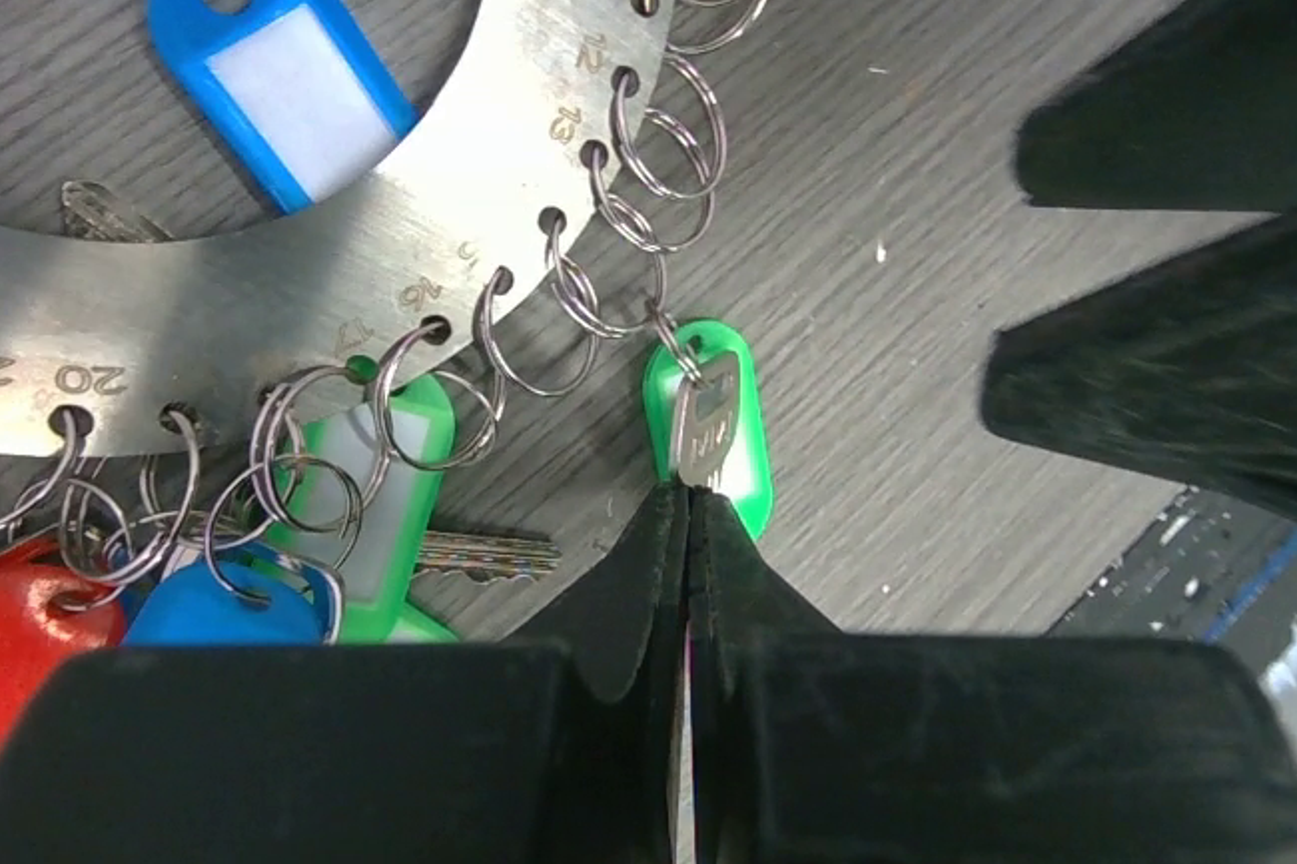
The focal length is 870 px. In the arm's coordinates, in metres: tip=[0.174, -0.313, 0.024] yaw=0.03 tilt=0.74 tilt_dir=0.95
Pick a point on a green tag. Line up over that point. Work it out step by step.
Green tag: at (707, 336)
Spot straight below the gripper: (661, 482)
Gap right in the picture: about 0.007 m
Gap up in the picture: about 0.028 m
Picture right, in the arm's axes = (cos(yaw), sin(yaw)) = (cos(0.03), sin(0.03)) = (1.000, 0.030)
Picture up, in the arm's axes = (-sin(yaw), cos(yaw)) = (-0.030, 1.000)
Move = gap right * picture right + gap up * picture up = 0.007 * (1.000, 0.030) + 0.028 * (-0.030, 1.000) = (0.006, 0.028) m
Target = tip + move = (0.174, -0.313) + (0.006, 0.028) = (0.180, -0.285) m
Distance to move = sqrt(0.006^2 + 0.028^2) = 0.029 m
Already lined up (within 0.02 m)? 0.029 >= 0.02, so no
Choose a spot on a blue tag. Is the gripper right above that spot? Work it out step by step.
Blue tag: at (284, 76)
Spot straight below the gripper: (661, 482)
Gap right in the picture: about -0.054 m
Gap up in the picture: about 0.069 m
Picture right, in the arm's axes = (cos(yaw), sin(yaw)) = (cos(0.03), sin(0.03)) = (1.000, 0.030)
Picture up, in the arm's axes = (-sin(yaw), cos(yaw)) = (-0.030, 1.000)
Move = gap right * picture right + gap up * picture up = -0.054 * (1.000, 0.030) + 0.069 * (-0.030, 1.000) = (-0.056, 0.067) m
Target = tip + move = (0.174, -0.313) + (-0.056, 0.067) = (0.118, -0.246) m
Distance to move = sqrt((-0.056)^2 + 0.067^2) = 0.087 m
Lined up (within 0.02 m)? 0.087 >= 0.02, so no
